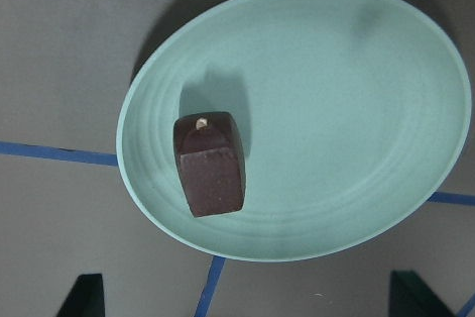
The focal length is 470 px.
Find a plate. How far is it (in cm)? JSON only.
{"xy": [342, 84], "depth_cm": 26.6}
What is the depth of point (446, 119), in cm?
26.6
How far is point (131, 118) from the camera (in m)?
0.25
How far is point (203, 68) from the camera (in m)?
0.26
